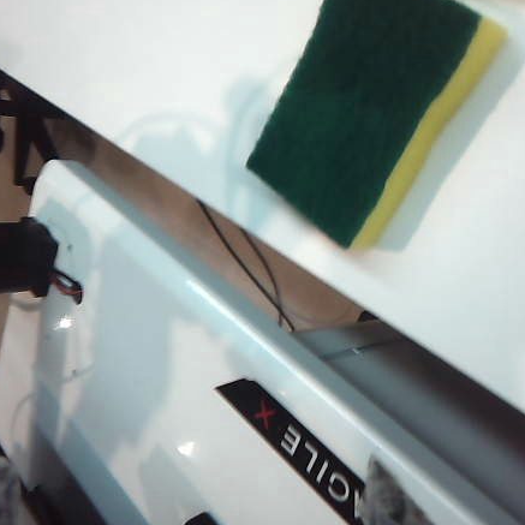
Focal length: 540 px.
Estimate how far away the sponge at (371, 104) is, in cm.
23.9
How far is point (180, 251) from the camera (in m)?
0.392
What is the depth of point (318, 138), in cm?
24.2
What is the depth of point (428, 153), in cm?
23.4
